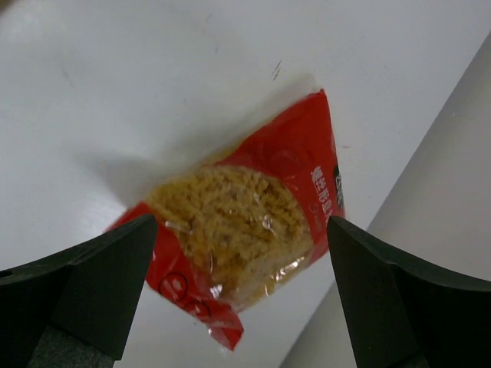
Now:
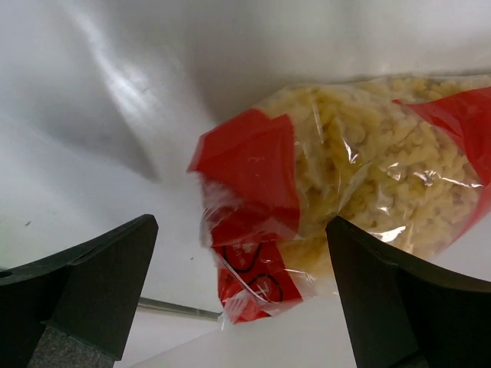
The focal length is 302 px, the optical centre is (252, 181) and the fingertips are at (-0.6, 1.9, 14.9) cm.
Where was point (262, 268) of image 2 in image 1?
[191, 298]
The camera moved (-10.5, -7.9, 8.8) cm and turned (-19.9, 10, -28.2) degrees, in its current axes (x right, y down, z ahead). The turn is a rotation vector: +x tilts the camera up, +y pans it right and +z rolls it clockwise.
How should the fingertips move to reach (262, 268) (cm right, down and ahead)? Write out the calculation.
Match in image 1: (191, 298)
Lens distortion: small
With the camera's turn undone = (191, 298) rotated by (19.9, -10, 28.2) degrees = (116, 140)
Disparity in x = 116 - 262 = -146 px
Pixels from centre = 116 - 252 = -136 px
Depth = (focal length * move right - pixels from centre * move ahead) / disparity = (302 * (-10.5) - (-136) * 8.8) / (-146) = (-3171 - (-1196.8)) / (-146) = -1974.2 / (-146) = 13.5 cm
Right of the camera = (x - centre x) * depth / focal length = (262 - 252) * 13.5 / 302 = 0.4 cm
Down from the camera = (y - centre y) * depth / focal length = (268 - 181) * 13.5 / 302 = 3.9 cm
From the fingertips = (right, down, depth) - fingertips = (0.4, 3.9, 13.5) - (-0.6, 1.9, 14.9) = (1.0, 2.0, -1.4) cm
Between the fingers? yes
